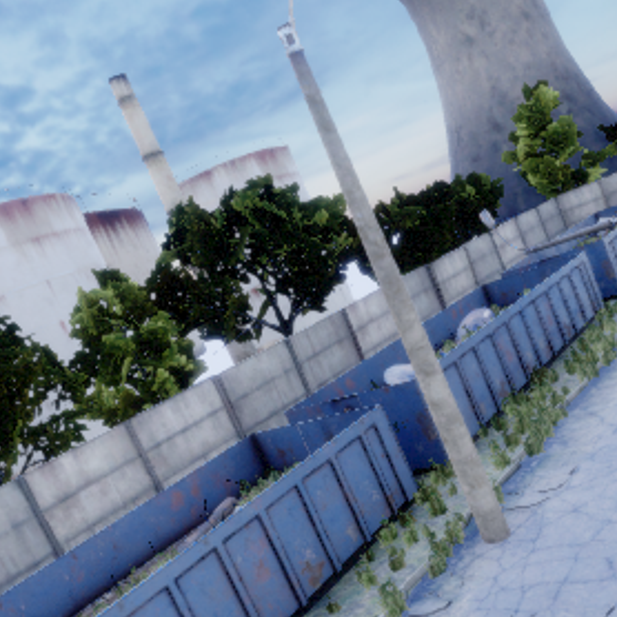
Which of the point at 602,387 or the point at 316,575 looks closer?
the point at 316,575

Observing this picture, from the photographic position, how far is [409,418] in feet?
52.6

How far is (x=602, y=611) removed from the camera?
846cm

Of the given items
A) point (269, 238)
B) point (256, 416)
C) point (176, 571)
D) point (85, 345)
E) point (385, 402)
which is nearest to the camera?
point (176, 571)

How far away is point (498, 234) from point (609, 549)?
23.2 meters

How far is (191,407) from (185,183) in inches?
2000

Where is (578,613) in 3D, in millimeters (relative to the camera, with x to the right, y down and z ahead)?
(3515, 3980, 8641)

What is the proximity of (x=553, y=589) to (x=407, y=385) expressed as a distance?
6.77 metres

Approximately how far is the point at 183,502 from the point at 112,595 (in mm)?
2647

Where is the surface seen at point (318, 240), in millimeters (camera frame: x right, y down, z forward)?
(534, -2569, 28302)

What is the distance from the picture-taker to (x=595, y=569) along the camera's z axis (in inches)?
373

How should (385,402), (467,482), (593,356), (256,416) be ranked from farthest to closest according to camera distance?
1. (256,416)
2. (593,356)
3. (385,402)
4. (467,482)

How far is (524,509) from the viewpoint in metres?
12.3

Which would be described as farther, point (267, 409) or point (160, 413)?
point (267, 409)

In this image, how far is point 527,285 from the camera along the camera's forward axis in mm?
25712

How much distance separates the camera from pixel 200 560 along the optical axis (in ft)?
36.1

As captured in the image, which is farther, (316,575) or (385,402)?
(385,402)

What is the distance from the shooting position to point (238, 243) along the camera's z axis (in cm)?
2654

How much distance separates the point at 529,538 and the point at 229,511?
6799 millimetres

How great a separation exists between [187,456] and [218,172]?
50408 millimetres

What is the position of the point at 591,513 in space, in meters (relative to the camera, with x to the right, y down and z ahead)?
(4.68, 3.40, 11.04)

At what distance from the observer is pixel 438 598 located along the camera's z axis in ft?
35.0

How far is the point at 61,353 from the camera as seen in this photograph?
50175 millimetres
